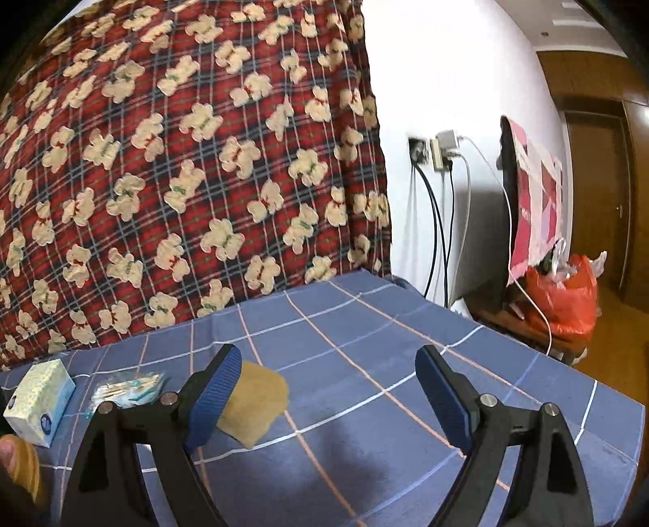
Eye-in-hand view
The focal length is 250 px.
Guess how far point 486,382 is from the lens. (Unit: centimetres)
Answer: Point 486,382 sits 19.3 cm from the camera.
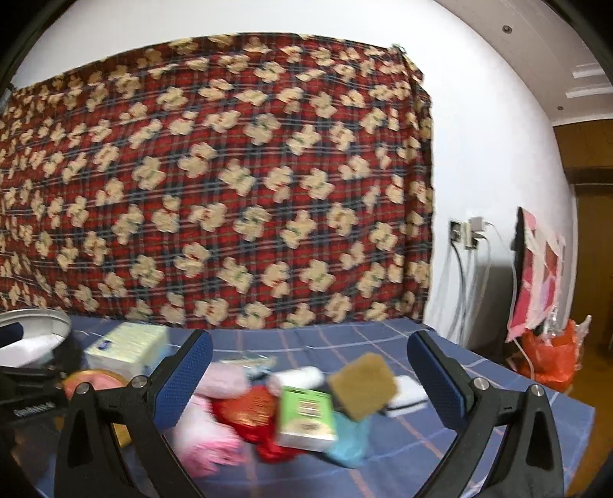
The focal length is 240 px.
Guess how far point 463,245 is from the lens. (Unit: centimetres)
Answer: Point 463,245 sits 69.6 cm from the camera.
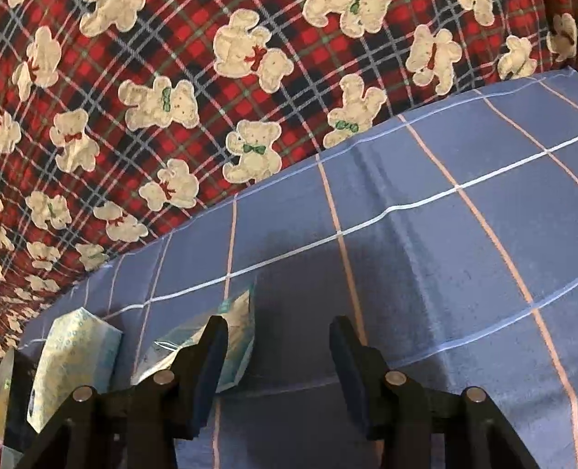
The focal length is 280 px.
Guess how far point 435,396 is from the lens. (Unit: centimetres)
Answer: Point 435,396 sits 6.5 cm from the camera.
